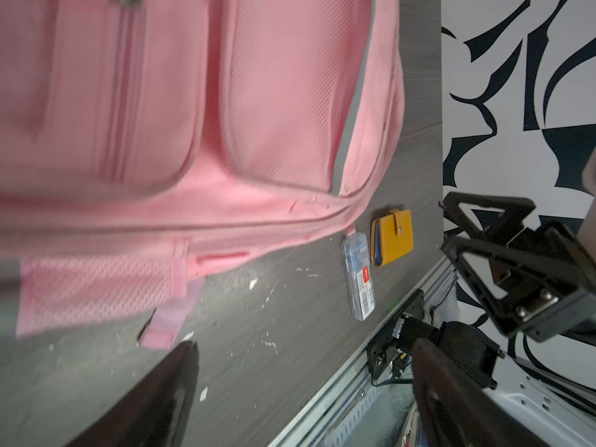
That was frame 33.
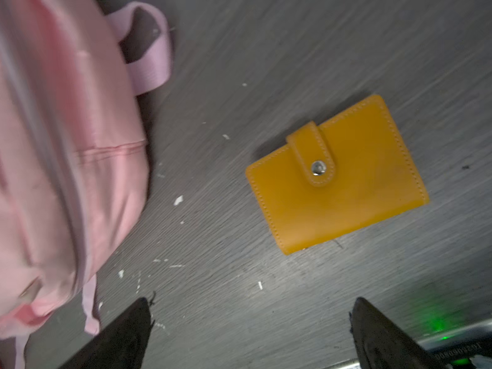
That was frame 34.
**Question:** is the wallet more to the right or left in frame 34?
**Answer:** right

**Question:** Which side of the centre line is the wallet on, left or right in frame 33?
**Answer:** right

